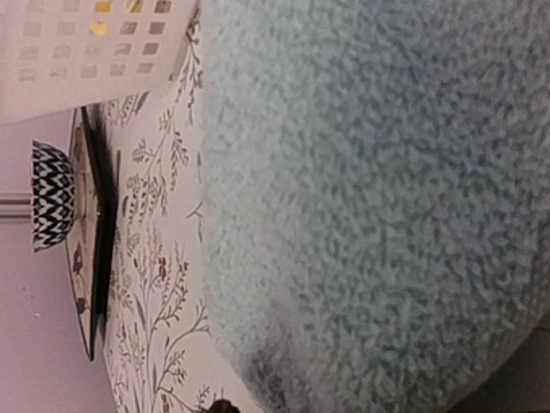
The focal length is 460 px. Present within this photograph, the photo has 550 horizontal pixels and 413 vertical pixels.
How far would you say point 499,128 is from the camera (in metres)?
0.062

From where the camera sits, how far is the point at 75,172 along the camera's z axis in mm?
486

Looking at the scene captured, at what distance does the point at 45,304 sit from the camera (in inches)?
21.31

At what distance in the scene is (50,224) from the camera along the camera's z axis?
41.3 centimetres

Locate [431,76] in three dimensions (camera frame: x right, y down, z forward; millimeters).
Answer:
(25, -21, 69)

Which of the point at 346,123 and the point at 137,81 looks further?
the point at 137,81

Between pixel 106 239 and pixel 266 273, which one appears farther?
pixel 106 239

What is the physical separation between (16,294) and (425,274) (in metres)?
0.593

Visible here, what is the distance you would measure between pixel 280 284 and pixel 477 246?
0.046 m

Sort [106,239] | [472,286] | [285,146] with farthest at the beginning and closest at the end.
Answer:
[106,239], [285,146], [472,286]

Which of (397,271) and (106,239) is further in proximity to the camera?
(106,239)

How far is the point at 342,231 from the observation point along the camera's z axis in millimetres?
84

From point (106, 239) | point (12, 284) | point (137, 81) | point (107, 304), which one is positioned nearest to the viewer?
point (137, 81)

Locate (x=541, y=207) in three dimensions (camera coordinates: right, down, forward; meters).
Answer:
(0.039, 0.000, 0.059)

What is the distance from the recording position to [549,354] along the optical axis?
0.221 ft

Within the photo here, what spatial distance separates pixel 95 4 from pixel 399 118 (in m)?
0.142

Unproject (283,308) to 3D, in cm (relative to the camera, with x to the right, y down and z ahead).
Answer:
(0.2, 2.2, 9.9)

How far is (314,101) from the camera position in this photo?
0.287 ft

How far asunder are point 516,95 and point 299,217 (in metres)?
0.049

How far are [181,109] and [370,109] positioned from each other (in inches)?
6.17

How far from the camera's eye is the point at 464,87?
0.065 metres

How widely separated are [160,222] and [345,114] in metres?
0.187

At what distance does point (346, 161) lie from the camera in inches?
3.26
